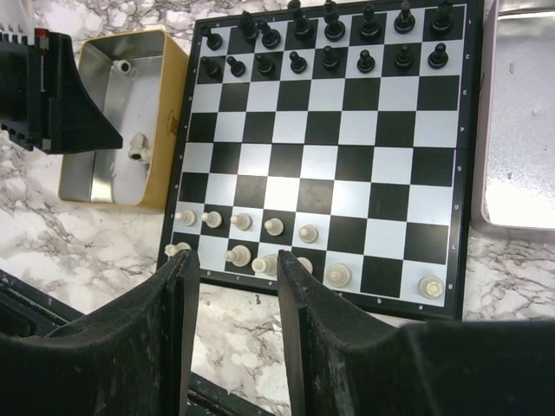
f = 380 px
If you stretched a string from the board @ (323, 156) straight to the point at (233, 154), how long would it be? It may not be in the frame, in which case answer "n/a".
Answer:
3.5 inches.
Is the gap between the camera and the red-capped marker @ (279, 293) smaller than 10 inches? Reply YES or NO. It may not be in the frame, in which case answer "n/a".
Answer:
n/a
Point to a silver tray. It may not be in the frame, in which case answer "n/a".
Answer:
(548, 131)
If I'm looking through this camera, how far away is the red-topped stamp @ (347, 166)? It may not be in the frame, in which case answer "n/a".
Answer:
n/a
